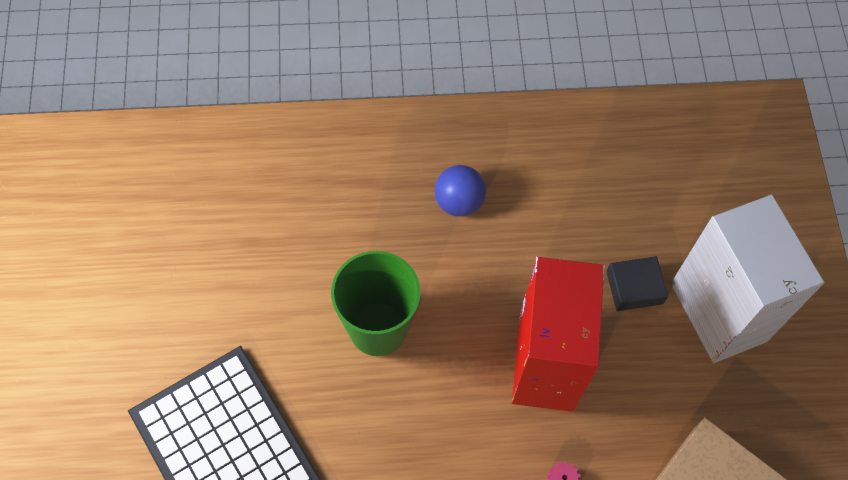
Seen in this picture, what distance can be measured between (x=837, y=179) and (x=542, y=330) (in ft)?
4.02

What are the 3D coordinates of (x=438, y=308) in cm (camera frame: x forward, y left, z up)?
(113.8, -1.6, -7.3)

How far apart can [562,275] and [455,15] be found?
4.020ft

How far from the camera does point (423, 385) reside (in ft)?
3.62

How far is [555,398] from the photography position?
105.9 centimetres

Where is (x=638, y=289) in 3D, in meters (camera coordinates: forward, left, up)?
(1.124, -0.227, -0.052)

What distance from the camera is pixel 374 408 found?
1092mm

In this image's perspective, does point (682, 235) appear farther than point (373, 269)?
Yes

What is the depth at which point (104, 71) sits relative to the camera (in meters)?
2.04

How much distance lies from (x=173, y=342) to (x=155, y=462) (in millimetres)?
130

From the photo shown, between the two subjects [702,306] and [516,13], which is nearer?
[702,306]

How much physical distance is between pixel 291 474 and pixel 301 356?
0.13m

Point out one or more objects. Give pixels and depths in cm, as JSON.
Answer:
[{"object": "cup", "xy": [376, 300], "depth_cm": 112.9}]

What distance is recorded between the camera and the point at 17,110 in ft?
6.58

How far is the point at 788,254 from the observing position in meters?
0.99

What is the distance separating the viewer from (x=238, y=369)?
3.572ft

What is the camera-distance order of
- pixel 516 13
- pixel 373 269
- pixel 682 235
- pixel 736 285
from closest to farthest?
pixel 736 285, pixel 373 269, pixel 682 235, pixel 516 13

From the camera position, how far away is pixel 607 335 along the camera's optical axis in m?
1.13
